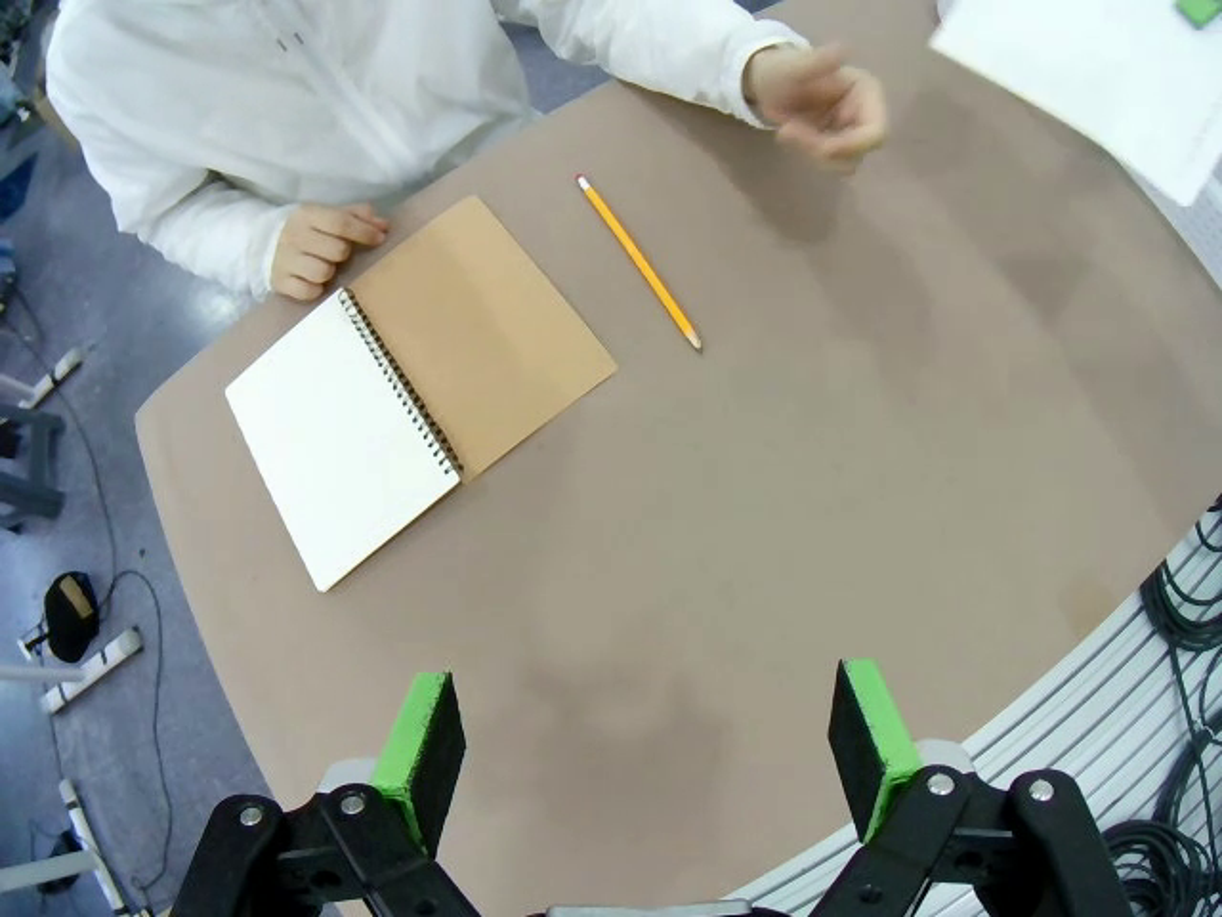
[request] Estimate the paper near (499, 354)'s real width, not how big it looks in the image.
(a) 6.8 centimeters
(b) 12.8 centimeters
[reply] b
